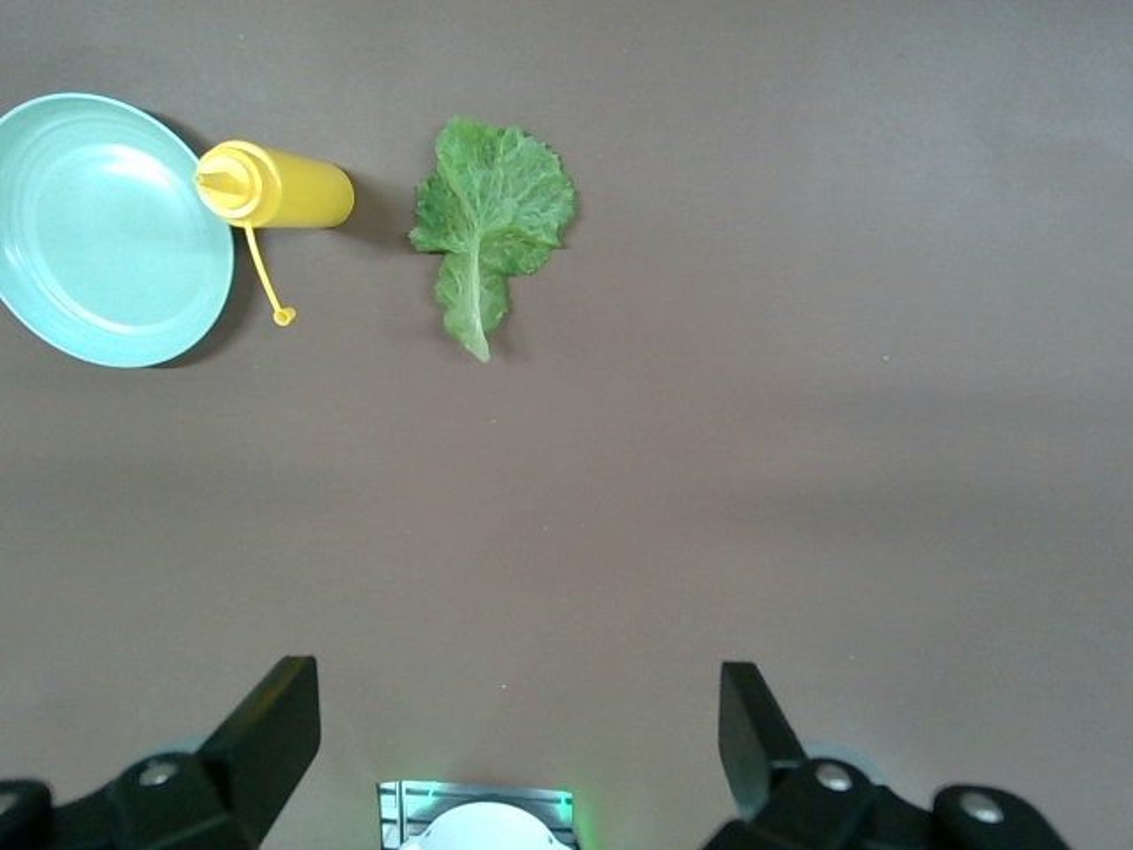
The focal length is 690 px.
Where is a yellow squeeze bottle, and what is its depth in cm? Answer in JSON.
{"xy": [254, 185], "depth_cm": 38.2}
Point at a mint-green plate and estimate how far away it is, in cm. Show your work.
Position in the image: (115, 257)
Endpoints: (116, 101), (116, 365)
Span in pixels = 365 − 101 = 264 px
Real span ≈ 19.7 cm
Depth = focal length × real span / span in pixels = 690 × 19.7 / 264 = 51.5 cm
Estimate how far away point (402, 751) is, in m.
0.680
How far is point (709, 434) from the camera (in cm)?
57.5
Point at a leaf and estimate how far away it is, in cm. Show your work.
Position in the image: (498, 195)
Endpoints: (435, 292), (531, 137)
Span in pixels = √((531 − 435)² + (292 − 137)²) = 182 px
Real span ≈ 13.5 cm
Depth = focal length × real span / span in pixels = 690 × 13.5 / 182 = 51.2 cm
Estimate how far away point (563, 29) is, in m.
0.488
